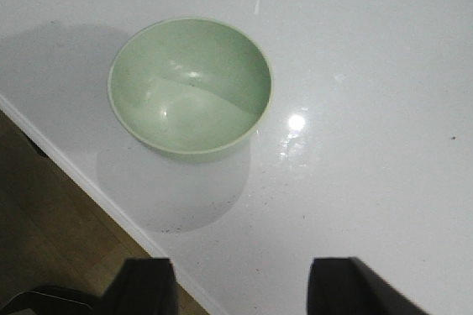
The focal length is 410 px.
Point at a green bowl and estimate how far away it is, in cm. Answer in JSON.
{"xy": [189, 78], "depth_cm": 39.9}
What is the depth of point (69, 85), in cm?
39.8
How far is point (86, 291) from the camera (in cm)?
104.1
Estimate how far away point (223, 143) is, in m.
0.378
